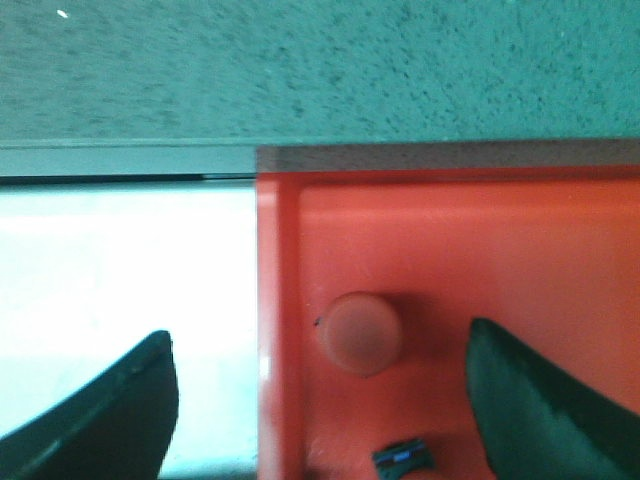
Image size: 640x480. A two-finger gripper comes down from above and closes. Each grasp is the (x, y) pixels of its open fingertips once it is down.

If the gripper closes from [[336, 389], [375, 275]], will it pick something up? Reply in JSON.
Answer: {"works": true}

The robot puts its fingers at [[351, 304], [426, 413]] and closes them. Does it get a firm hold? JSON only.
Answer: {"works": false, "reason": "finger_hits_object"}

